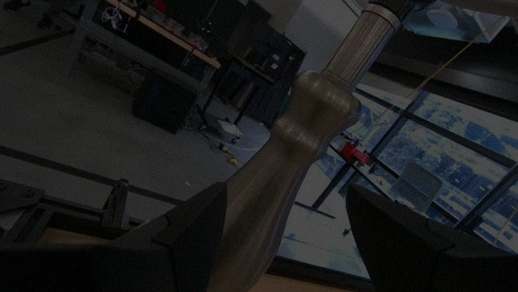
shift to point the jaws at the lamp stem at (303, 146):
right: 1.2 cm, then up: 1.0 cm
